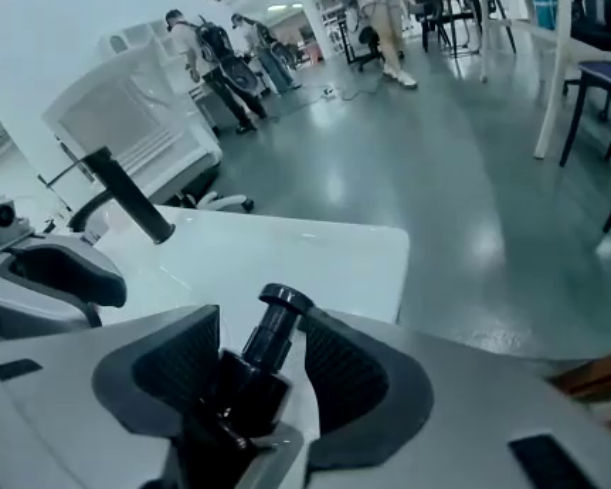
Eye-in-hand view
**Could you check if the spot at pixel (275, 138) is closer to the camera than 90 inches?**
Yes

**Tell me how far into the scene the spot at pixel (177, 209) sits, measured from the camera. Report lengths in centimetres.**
From where the picture was taken, the spot at pixel (177, 209) is about 35.6 centimetres away.

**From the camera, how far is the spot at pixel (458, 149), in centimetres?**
From the viewpoint of this photo, the spot at pixel (458, 149) is 89.7 centimetres away.

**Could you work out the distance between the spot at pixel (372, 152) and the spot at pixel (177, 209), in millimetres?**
Measured in 3D, the distance from the spot at pixel (372, 152) to the spot at pixel (177, 209) is 1085 millimetres.

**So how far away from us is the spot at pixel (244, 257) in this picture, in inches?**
Seen from the camera, the spot at pixel (244, 257) lies at a depth of 9.0 inches.

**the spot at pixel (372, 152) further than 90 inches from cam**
No

